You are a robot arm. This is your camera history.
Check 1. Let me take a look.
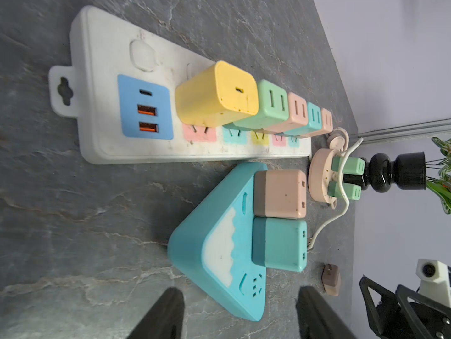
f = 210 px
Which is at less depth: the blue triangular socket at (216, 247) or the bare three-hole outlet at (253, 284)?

the blue triangular socket

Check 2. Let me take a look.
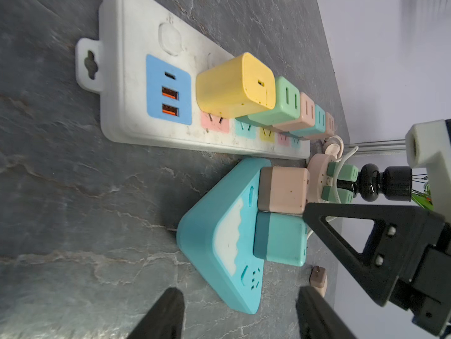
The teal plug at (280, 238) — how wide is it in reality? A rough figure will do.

around 2 inches

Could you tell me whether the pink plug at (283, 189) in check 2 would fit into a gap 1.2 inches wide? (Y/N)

N

